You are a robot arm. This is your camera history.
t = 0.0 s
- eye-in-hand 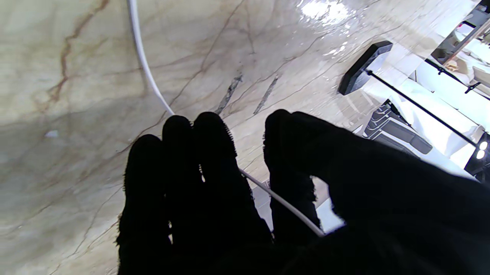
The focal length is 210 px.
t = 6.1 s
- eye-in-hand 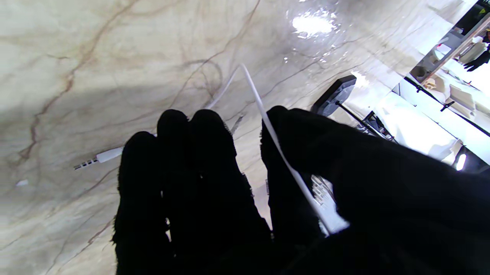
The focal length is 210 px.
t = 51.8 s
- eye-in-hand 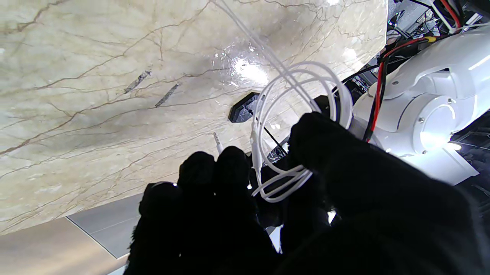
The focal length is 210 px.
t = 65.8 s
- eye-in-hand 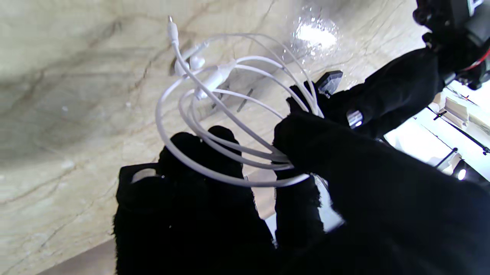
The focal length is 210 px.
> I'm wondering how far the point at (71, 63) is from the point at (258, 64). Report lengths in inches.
Estimated: 7.8 in.
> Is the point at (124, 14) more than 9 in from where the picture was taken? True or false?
false
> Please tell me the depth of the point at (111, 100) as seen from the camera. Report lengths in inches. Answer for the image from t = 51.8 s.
Maybe 9.9 in.
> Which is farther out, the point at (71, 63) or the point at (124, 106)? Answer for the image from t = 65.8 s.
Probably the point at (124, 106).
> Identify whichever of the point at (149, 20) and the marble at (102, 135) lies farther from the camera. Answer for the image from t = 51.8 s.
That's the marble at (102, 135).
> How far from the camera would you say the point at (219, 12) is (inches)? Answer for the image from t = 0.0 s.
I'd estimate 4.5 in.
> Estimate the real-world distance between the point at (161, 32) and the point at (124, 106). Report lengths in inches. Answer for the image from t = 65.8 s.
Just about 3.3 in.
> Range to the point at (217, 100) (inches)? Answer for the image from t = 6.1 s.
I'd say 6.9 in.
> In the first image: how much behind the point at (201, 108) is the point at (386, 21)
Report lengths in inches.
Close to 3.8 in.
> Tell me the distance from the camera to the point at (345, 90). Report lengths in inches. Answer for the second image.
13.5 in from the camera.
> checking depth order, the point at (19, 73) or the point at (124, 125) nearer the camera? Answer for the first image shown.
The nearer one is the point at (19, 73).
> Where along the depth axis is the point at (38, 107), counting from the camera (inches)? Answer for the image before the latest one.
That's 8.1 in.
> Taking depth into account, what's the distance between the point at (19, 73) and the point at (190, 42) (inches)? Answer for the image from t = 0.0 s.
~3.0 in
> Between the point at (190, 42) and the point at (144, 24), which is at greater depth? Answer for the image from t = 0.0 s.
My answer is the point at (190, 42).
